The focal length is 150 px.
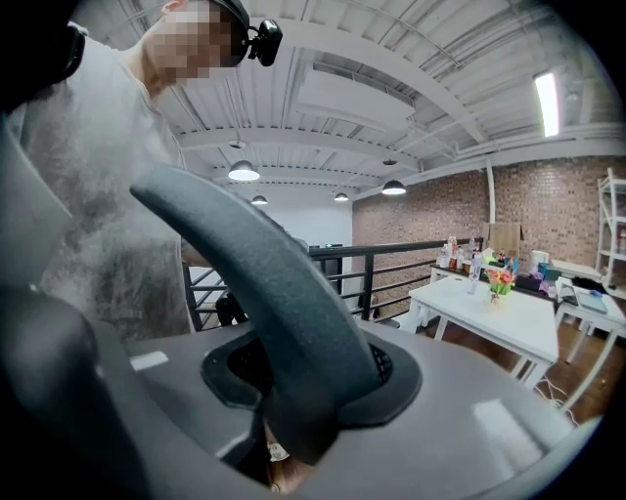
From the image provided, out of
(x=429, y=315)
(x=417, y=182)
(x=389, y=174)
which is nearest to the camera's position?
(x=429, y=315)

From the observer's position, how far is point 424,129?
5.657 ft

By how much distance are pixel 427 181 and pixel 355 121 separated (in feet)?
9.229

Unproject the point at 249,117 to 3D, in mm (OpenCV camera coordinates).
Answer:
(-1033, -2112, 1837)

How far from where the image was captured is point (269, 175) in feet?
13.503

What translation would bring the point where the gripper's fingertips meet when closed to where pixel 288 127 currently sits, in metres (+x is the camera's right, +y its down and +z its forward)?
(-0.454, -2.234, 2.131)

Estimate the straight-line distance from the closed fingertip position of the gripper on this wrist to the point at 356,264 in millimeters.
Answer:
7104

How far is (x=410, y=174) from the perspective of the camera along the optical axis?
371.9 cm

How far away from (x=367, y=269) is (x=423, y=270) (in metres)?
3.476

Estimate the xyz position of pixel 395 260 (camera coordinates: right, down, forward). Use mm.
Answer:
(2721, 438, 4518)

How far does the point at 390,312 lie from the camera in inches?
183.13

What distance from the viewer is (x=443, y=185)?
2716mm

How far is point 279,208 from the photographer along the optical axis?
5798 millimetres

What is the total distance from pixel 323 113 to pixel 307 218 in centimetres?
467.3

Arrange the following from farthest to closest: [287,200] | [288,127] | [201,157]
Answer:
[287,200] → [201,157] → [288,127]

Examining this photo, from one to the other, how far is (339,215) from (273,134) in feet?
15.456

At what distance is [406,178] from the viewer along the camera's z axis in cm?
359.0

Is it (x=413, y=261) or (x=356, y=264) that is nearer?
(x=413, y=261)

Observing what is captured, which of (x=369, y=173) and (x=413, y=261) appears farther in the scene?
(x=369, y=173)

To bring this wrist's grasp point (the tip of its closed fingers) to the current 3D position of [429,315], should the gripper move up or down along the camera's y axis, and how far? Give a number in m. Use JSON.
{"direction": "down", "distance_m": 0.749}

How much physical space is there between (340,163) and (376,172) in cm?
141.6

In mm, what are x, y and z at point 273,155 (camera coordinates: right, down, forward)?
(-1021, -2337, 3357)

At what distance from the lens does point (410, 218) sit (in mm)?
3840

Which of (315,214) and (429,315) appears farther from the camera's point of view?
(315,214)

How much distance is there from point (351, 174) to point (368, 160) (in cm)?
109.9

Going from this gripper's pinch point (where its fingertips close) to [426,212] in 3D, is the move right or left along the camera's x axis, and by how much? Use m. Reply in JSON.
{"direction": "right", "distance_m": 2.997}

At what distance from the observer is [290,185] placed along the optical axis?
5.722m
